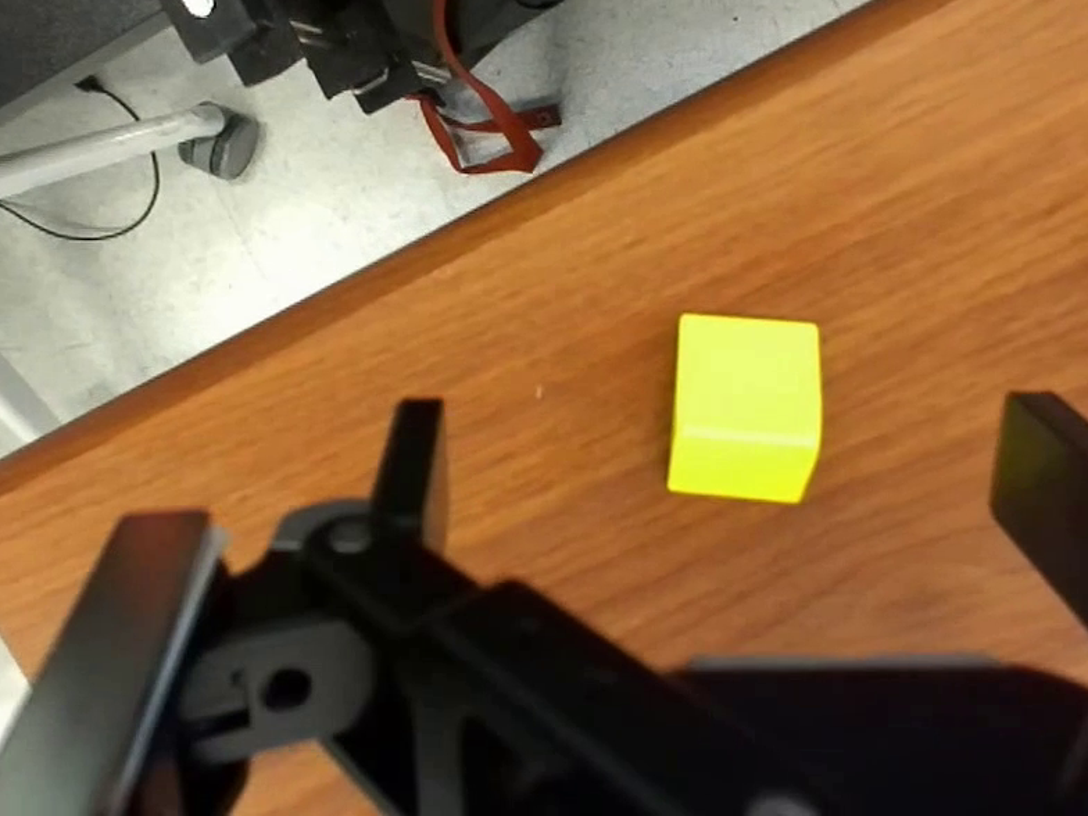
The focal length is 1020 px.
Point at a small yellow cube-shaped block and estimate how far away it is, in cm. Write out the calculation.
Location: (750, 360)
Opposite edges: (741, 499), (754, 319)
Span in pixels = sqrt((754 - 741)^2 + (499 - 319)^2) = 180 px
Actual span: about 3.9 cm
Distance from the camera = focal length * actual span / span in pixels = 1020 * 3.9 / 180 = 22.1 cm
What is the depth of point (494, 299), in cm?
22.7
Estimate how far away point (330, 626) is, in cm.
10.7
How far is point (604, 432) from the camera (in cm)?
22.9
